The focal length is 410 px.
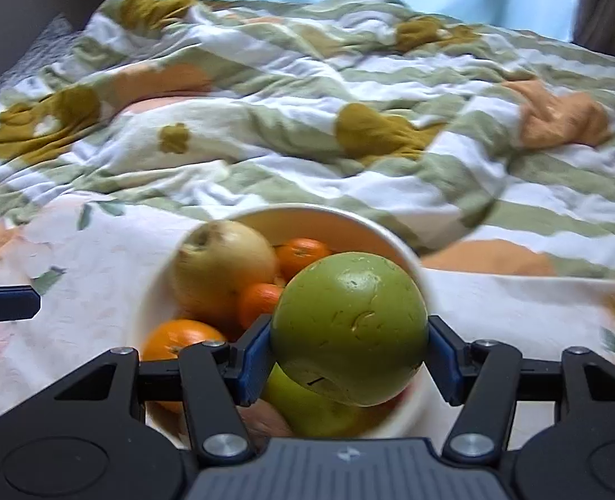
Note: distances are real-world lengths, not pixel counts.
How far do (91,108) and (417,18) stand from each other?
0.857 metres

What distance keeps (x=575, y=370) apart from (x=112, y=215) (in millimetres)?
398

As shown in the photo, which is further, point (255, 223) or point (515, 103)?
point (515, 103)

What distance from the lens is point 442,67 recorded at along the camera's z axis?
0.798 meters

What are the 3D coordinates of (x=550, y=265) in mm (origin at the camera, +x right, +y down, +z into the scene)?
(280, 21, 430)

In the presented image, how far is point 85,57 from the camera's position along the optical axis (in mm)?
914

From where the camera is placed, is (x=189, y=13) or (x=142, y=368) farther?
(x=189, y=13)

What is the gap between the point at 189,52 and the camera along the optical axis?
78.8cm

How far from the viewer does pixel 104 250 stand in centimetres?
34.8

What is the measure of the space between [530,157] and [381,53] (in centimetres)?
45.8

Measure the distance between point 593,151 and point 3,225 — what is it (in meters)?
1.137

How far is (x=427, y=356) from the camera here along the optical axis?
0.120 metres

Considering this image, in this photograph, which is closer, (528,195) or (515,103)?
(528,195)

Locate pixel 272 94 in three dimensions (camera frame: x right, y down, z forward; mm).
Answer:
(-70, -296, 765)

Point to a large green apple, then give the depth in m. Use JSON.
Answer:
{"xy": [349, 329], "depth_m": 0.113}

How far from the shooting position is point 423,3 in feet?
3.780

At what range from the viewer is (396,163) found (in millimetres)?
550

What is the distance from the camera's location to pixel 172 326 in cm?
23.0
